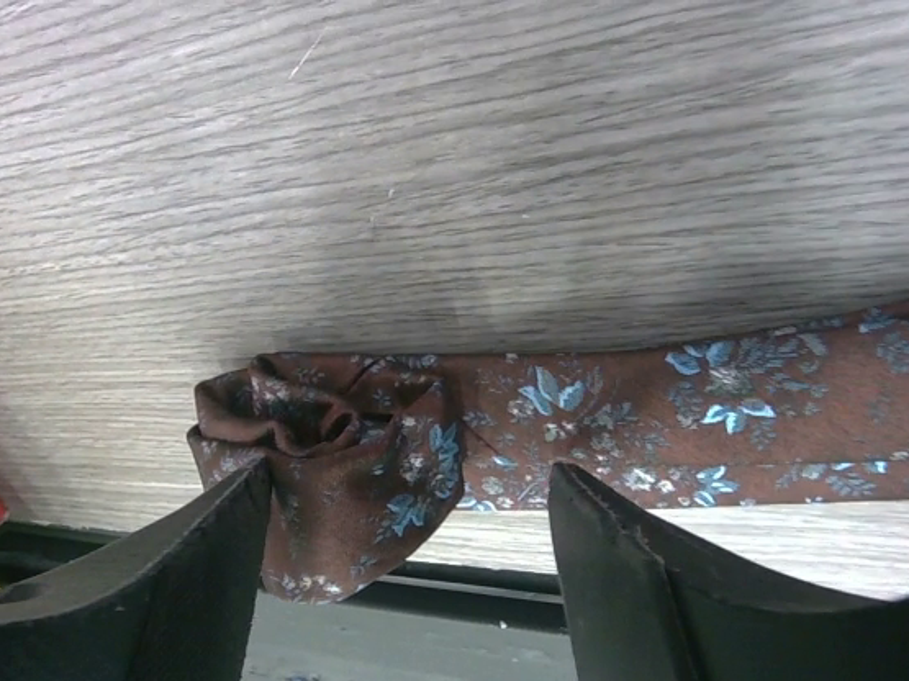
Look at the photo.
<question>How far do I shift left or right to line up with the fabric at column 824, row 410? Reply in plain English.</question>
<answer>8.1 centimetres to the right or so.</answer>
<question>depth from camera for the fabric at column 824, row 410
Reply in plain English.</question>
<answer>About 12.5 centimetres.</answer>
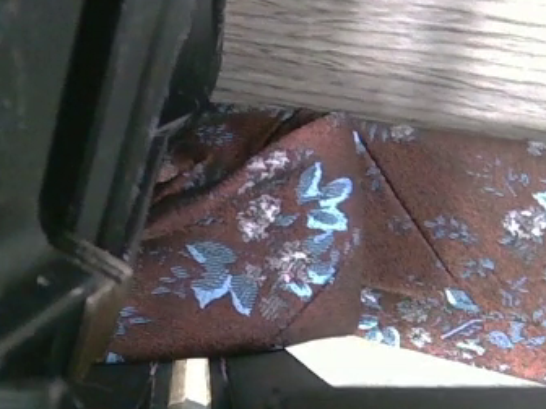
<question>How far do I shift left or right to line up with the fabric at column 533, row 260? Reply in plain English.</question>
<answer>5.9 centimetres to the right or so.</answer>
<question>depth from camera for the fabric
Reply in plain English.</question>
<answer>About 10.8 centimetres.</answer>
